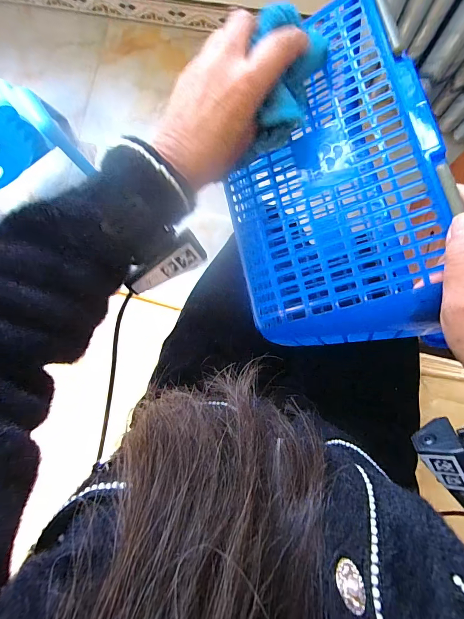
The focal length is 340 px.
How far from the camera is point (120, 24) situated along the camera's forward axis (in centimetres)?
113.4

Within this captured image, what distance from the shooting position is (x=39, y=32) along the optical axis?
1229 millimetres

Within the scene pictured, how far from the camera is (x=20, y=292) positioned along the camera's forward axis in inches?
8.59

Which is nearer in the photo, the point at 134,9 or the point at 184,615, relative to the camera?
the point at 184,615

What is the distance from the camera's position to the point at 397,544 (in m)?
0.186

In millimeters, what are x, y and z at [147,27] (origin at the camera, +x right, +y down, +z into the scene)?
(-280, -940, 1121)

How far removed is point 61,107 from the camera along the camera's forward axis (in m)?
1.266

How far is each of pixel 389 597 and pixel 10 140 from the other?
3.236 ft

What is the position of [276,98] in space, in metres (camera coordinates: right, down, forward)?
(0.034, -0.162, 0.258)

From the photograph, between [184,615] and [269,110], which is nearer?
[184,615]

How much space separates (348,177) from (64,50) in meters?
1.383

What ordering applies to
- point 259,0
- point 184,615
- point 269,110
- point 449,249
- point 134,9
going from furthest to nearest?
point 259,0 → point 134,9 → point 269,110 → point 449,249 → point 184,615

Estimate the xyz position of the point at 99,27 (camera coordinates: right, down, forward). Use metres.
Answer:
(-0.459, -0.977, 1.167)

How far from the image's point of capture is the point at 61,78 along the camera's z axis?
1217 millimetres

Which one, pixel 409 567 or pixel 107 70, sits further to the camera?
pixel 107 70

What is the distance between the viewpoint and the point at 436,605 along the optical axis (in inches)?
6.72

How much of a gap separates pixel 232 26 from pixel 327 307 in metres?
0.216

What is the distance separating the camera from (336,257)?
263 millimetres

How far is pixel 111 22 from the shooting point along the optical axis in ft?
3.755

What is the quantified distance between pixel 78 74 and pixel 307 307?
142.5cm

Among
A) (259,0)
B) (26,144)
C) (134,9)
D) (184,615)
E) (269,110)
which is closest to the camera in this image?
(184,615)

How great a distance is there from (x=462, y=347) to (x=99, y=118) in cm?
132.0

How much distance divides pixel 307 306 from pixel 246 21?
0.212 m
